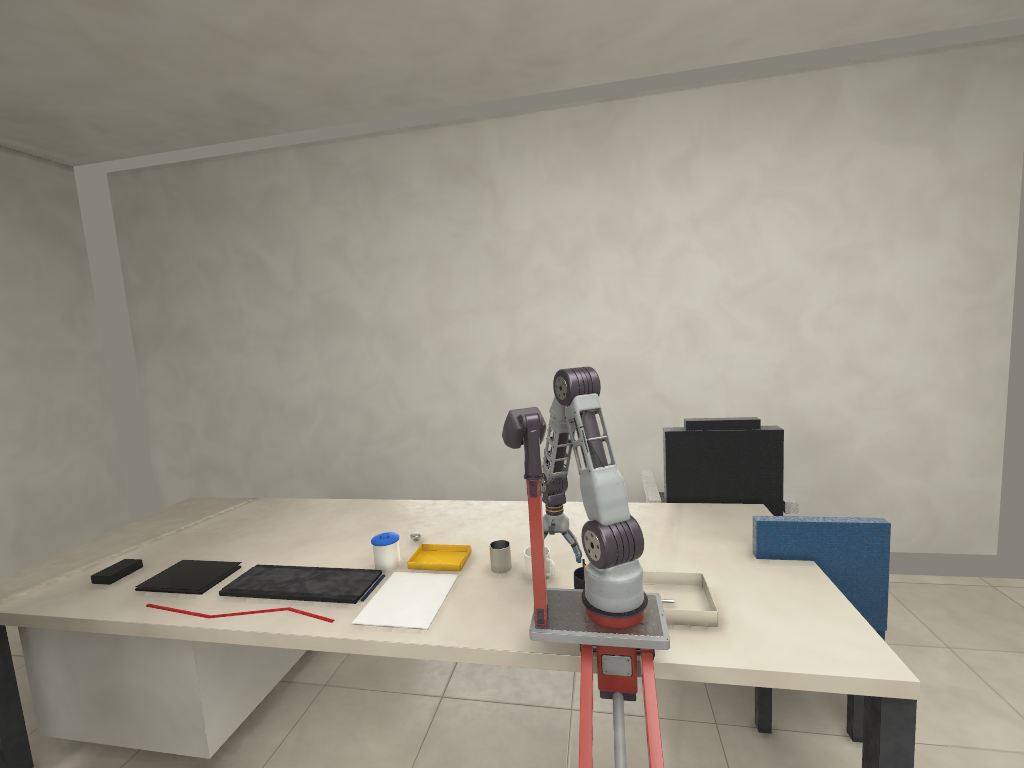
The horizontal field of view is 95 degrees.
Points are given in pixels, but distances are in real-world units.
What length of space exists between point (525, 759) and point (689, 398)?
236.7 cm

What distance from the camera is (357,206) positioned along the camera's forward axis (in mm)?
3626

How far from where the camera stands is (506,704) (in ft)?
6.97

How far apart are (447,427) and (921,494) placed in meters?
3.33

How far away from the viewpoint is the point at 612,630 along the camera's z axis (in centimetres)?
119.4

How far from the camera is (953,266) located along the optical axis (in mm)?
2949

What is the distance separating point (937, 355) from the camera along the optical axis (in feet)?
9.93

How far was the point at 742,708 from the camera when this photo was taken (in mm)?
2025

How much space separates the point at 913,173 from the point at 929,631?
2657 millimetres

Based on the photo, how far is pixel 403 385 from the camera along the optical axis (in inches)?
147.45

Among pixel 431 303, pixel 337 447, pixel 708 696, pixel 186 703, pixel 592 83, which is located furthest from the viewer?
pixel 337 447

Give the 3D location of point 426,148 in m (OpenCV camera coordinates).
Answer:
(-0.631, -1.738, 3.470)

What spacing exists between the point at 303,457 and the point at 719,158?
12.789 feet

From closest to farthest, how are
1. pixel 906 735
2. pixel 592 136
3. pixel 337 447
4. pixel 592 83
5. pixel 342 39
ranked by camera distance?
pixel 906 735, pixel 342 39, pixel 592 83, pixel 592 136, pixel 337 447

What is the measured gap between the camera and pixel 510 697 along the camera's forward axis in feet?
7.09

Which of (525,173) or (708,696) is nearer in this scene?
(708,696)

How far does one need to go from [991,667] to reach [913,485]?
1.26 m

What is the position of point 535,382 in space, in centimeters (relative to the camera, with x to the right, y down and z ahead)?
(17.7, -1.1, 354.2)

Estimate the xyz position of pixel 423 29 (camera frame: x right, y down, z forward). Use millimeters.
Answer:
(-431, -1727, 2290)

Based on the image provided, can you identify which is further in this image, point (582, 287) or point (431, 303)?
point (431, 303)

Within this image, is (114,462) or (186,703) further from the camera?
(114,462)

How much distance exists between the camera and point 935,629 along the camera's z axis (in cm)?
244.1

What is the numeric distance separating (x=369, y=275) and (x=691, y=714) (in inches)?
133.22
